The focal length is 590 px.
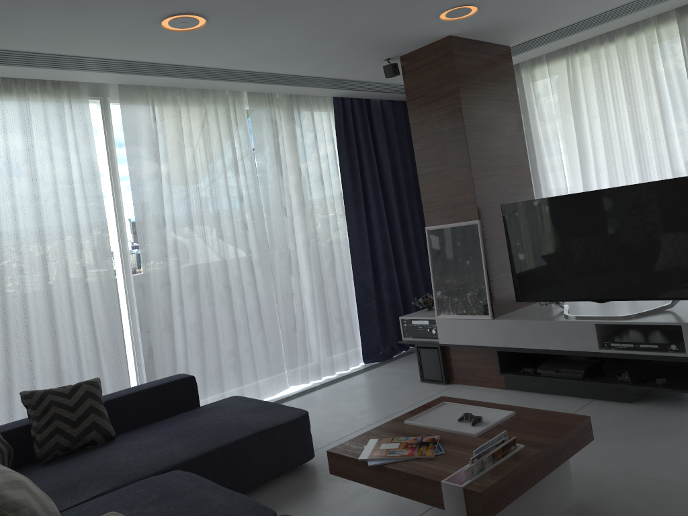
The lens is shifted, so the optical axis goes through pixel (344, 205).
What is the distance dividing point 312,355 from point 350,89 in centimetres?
242

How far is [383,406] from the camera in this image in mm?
4205

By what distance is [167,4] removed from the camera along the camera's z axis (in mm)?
3053

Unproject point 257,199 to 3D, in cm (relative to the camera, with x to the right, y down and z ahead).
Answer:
(-73, -5, 500)

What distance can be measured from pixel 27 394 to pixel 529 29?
4.06 m

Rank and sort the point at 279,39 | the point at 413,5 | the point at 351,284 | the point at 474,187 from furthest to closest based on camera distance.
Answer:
the point at 351,284 → the point at 474,187 → the point at 279,39 → the point at 413,5

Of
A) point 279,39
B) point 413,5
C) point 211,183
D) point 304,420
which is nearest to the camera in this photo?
point 304,420

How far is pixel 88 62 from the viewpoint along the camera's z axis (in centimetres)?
373

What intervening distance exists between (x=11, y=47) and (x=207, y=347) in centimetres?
247

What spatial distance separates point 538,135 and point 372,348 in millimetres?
2520

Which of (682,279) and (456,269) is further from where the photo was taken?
(456,269)

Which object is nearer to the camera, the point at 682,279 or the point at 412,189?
the point at 682,279

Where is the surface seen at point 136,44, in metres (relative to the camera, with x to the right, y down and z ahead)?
(-1.24, -0.96, 3.54)

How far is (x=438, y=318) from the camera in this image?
14.8ft

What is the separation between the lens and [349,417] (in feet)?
13.3

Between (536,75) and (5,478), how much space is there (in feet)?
16.3

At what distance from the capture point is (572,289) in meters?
3.90

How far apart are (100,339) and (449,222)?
2.61m

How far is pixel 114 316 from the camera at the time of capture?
415cm

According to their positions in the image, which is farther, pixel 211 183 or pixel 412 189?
pixel 412 189

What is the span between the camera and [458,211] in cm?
435

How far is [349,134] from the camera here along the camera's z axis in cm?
578

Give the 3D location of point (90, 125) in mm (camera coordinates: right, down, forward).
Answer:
(-1802, -567, 4217)
